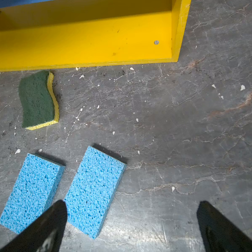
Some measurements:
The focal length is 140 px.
(1) How far should the fingers shift up or down, in the wrist frame, to be in line with the wavy green sponge at column 38, row 100? Give it in centimetres.
Solution: up: 0.3 centimeters
(2) Horizontal alignment with the wavy green sponge at column 38, row 100 requires moving which way, left or right?
Solution: left
(3) if the hand moves 10 centimeters straight ahead, does it still fall short of the wavy green sponge at column 38, row 100
Yes or no?
Solution: yes
